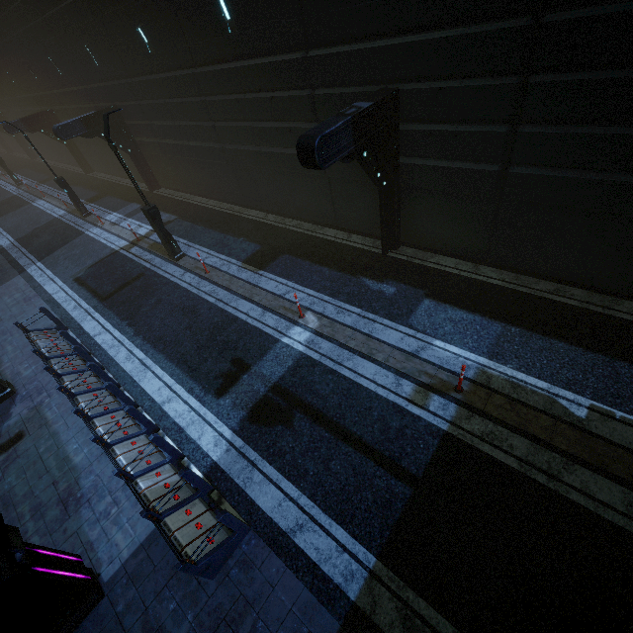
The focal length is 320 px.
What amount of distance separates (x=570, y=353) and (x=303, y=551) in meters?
7.35

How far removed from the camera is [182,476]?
5961 millimetres

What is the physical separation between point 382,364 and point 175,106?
15312 millimetres

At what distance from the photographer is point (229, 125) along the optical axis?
13336 mm

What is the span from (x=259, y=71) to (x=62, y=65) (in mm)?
17997

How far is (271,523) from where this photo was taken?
6238 mm

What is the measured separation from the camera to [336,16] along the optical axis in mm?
8352

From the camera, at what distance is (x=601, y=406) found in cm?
656

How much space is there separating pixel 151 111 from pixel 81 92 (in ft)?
26.4

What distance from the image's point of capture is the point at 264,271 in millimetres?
12328

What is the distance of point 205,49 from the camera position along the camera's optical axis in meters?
11.8

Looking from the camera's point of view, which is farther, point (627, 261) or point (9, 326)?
point (9, 326)

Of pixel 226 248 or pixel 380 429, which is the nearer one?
pixel 380 429

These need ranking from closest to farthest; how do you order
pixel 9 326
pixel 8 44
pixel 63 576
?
1. pixel 63 576
2. pixel 9 326
3. pixel 8 44

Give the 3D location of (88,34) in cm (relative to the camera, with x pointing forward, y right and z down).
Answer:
(1581, -1139, -1411)

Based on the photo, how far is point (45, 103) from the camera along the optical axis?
25078 millimetres

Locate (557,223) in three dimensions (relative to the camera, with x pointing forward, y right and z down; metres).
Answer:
(8.24, 6.27, -2.43)

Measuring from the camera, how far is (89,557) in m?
6.45

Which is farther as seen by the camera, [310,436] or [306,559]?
[310,436]

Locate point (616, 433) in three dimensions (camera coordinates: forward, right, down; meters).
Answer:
(6.18, 5.86, 2.29)

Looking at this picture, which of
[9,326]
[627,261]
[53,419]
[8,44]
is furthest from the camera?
[8,44]

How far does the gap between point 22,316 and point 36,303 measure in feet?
2.79

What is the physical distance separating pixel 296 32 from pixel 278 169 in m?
4.66
